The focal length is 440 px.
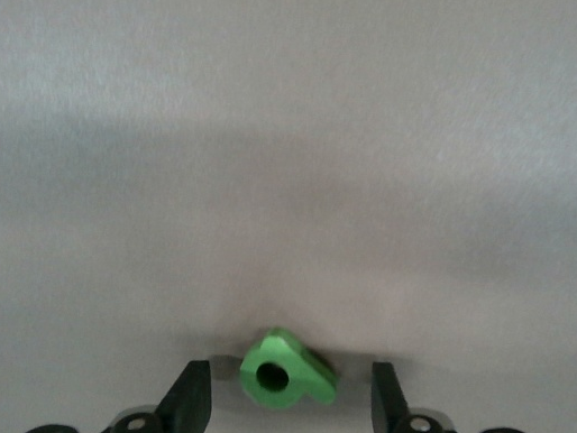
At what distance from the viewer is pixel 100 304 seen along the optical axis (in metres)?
0.157

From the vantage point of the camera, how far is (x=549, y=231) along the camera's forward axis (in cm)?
13.9

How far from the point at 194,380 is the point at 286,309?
0.038 m

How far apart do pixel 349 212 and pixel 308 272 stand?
25mm

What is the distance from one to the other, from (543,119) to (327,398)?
115mm

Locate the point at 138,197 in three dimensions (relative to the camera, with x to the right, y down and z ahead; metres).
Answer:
(-0.050, -0.006, 0.150)

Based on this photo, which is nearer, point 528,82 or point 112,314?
point 528,82

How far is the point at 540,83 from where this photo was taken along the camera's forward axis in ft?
0.435

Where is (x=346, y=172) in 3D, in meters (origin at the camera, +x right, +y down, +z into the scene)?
(0.019, -0.014, 0.142)

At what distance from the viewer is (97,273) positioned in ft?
0.511

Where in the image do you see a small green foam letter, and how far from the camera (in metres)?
(285, 371), 0.151 metres

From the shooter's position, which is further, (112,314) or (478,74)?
(112,314)

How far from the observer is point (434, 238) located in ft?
0.468

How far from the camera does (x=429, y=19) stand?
13.3 cm

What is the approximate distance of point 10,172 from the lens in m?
0.154

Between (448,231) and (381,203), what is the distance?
0.025 m

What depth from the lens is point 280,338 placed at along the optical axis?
0.143m
